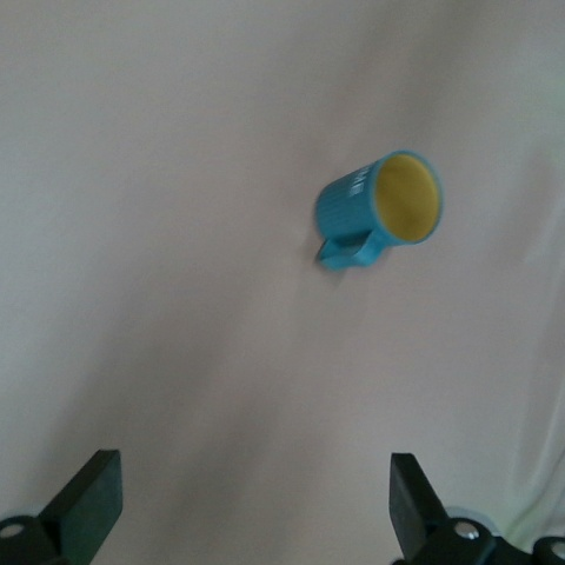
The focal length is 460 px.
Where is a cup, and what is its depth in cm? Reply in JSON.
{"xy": [357, 226], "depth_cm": 39.6}
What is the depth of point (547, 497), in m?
0.61
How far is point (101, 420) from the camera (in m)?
0.35
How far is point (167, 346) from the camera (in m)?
0.38
